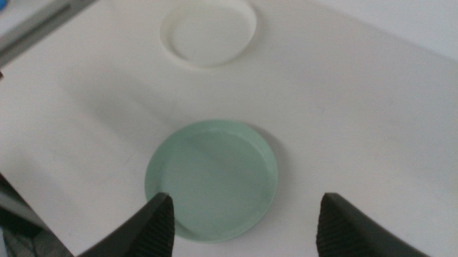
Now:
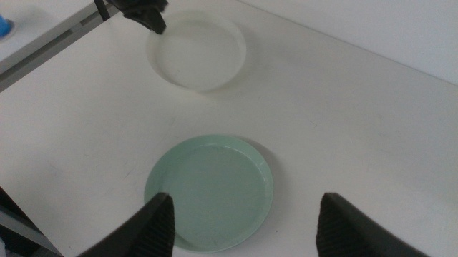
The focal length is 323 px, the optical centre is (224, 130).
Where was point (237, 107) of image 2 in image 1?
[242, 91]
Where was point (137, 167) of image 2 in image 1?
[137, 152]
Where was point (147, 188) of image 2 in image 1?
[148, 175]
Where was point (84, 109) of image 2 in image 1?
[83, 91]
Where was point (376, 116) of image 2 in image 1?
[388, 103]
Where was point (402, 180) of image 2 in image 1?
[413, 171]
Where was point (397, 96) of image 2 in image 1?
[411, 81]
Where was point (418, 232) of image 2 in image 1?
[427, 225]
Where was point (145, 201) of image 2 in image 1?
[146, 188]
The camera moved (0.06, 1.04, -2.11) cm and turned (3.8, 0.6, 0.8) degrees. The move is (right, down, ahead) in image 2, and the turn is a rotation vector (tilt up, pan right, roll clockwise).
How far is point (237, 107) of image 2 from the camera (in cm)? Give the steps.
Same point in image 1: (242, 91)
Lens distortion: small
With the camera's turn undone = (242, 91) rotated by (-3.8, -0.6, -0.8) degrees = (238, 112)
Disparity in y = 112 − 107 = 5 px, too small to triangulate
Depth ≈ 57.1 cm
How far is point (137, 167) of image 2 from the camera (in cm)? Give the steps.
Same point in image 1: (137, 152)
Lens distortion: small
With the camera's turn undone = (137, 152) rotated by (-3.8, -0.6, -0.8) degrees = (133, 175)
Disparity in y = 175 − 167 = 8 px, too small to triangulate
Depth ≈ 51.9 cm
